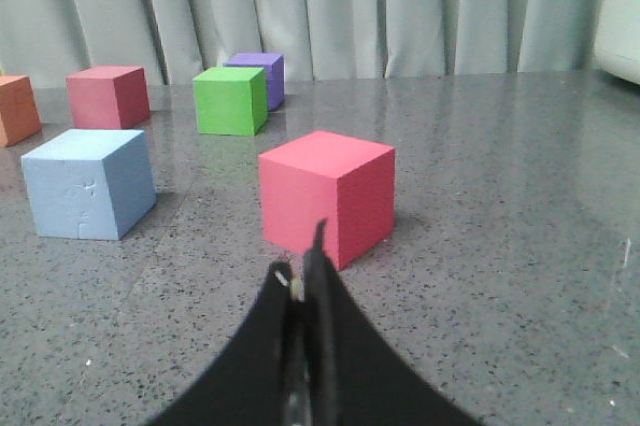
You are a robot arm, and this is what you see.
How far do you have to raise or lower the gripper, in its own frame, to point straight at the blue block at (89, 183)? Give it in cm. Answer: Down 6.6 cm.
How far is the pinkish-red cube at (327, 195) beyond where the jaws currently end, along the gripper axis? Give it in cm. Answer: 16.7 cm.
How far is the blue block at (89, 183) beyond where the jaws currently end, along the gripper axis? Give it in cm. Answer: 22.0 cm.
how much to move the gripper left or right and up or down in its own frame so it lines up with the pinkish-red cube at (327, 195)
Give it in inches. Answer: Right 0.7 in, down 2.0 in.
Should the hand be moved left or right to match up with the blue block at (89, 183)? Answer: Left.
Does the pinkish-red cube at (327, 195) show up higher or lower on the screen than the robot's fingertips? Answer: Higher.
